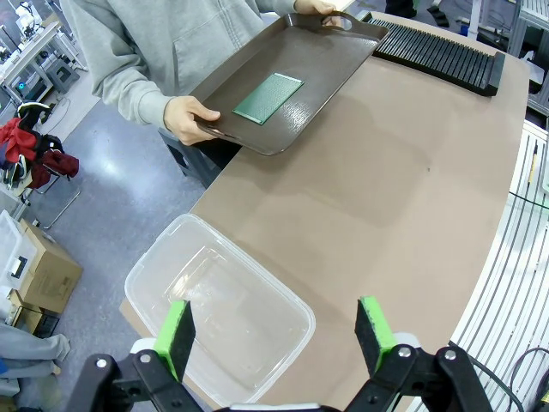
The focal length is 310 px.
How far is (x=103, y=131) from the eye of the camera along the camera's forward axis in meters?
2.362

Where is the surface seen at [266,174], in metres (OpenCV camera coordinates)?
(-0.017, -0.078, 0.673)

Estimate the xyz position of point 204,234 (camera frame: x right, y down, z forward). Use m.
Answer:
(-0.130, 0.045, 0.567)

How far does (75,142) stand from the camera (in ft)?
8.022

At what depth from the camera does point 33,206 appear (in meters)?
2.256

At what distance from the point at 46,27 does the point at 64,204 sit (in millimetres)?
2580

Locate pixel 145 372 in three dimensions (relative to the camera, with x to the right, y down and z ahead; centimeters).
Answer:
(-4.1, 5.2, 8.4)

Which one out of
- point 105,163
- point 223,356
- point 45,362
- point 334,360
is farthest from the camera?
point 105,163

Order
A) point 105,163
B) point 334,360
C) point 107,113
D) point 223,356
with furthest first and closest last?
point 107,113 → point 105,163 → point 223,356 → point 334,360

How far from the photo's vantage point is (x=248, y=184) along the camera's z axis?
0.673m

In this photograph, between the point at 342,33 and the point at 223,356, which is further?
the point at 342,33

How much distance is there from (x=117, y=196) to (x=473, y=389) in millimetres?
2218

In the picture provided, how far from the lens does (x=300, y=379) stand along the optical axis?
47.2 cm

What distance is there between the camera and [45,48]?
2.853m

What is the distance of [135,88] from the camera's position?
22.21 inches

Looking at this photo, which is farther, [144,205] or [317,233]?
[144,205]

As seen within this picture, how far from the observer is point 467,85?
64.0cm

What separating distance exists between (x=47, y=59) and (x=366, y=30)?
4.274 meters

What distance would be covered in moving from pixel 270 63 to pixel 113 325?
162.1 cm

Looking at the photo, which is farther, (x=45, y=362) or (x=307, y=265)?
(x=45, y=362)

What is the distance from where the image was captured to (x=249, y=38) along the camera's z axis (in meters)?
0.675

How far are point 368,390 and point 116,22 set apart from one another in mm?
722

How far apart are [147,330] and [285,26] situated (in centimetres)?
75.1
